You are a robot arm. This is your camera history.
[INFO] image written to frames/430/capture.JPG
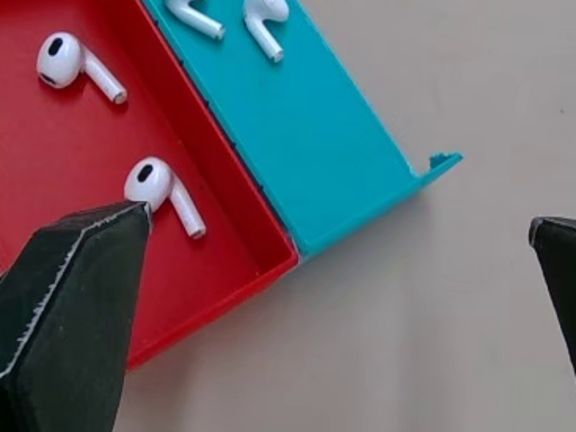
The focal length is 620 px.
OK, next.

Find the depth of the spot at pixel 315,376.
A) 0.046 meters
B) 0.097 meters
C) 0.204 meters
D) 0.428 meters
C
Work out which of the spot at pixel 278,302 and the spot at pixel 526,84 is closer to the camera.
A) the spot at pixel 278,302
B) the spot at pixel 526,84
A
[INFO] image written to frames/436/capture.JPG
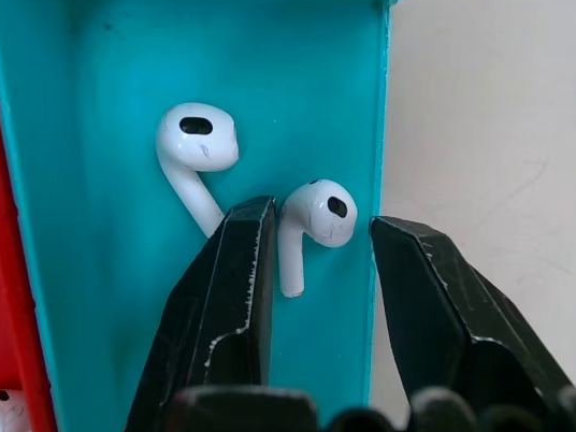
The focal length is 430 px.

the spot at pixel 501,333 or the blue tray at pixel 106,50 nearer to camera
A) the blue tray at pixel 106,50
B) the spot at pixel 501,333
B
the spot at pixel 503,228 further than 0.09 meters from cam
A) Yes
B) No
A
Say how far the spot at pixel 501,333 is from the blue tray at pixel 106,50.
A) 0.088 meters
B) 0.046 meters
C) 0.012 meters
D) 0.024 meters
A
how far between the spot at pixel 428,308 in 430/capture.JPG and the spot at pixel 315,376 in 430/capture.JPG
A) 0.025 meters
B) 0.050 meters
B
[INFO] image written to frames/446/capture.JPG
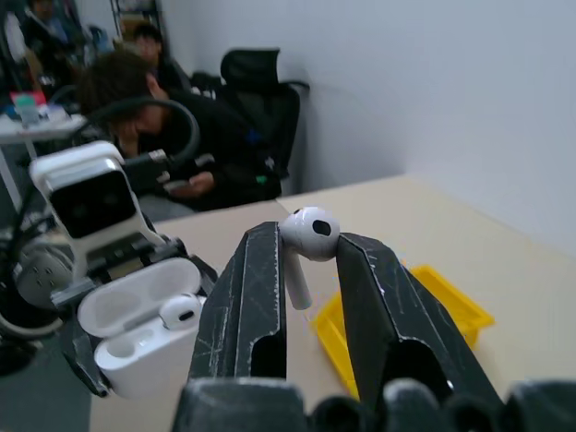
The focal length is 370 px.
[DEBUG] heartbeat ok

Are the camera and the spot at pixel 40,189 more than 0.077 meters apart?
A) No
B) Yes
B
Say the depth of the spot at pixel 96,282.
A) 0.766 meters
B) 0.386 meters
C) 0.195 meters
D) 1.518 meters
C
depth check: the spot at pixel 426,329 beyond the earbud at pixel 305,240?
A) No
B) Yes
A
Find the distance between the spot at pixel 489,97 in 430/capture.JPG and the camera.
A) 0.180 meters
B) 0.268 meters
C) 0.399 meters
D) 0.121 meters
B
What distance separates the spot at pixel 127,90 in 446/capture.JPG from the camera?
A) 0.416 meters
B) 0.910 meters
B
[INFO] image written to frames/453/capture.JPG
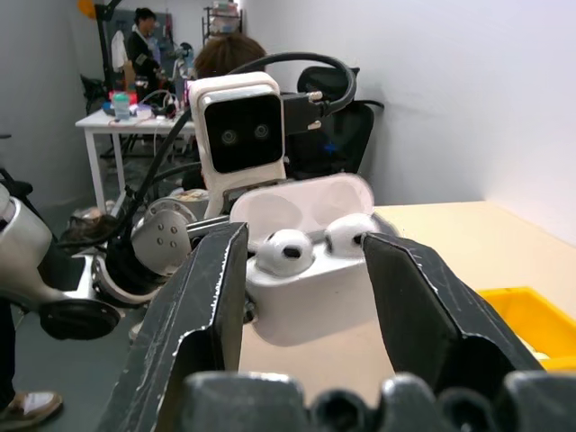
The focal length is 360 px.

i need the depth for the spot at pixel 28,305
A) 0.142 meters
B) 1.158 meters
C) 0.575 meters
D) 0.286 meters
D
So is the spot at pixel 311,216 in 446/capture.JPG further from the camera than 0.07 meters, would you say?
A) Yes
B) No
A
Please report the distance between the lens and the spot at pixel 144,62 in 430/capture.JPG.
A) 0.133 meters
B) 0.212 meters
B
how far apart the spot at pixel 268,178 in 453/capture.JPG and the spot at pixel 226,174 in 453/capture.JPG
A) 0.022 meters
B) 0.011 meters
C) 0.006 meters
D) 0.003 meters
A
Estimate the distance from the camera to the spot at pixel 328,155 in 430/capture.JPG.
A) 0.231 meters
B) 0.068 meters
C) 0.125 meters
A
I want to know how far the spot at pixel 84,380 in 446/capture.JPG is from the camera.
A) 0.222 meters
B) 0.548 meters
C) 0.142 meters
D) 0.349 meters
C
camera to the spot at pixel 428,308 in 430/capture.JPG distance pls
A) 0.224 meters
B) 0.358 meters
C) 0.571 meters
A
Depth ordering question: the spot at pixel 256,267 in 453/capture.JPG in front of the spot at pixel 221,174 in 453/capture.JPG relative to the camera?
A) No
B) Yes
B
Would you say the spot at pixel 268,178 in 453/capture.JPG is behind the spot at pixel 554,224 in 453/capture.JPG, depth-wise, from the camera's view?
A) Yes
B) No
B
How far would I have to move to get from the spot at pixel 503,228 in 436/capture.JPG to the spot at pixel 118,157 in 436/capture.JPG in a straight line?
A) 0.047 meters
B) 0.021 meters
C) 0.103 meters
C
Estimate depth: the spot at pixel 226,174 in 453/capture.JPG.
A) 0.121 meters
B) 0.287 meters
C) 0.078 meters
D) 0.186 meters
D
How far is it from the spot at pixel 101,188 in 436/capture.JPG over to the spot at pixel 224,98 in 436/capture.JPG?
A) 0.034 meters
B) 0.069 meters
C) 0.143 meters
A
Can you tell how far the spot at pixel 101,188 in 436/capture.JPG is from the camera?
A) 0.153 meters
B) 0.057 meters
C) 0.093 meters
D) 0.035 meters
C
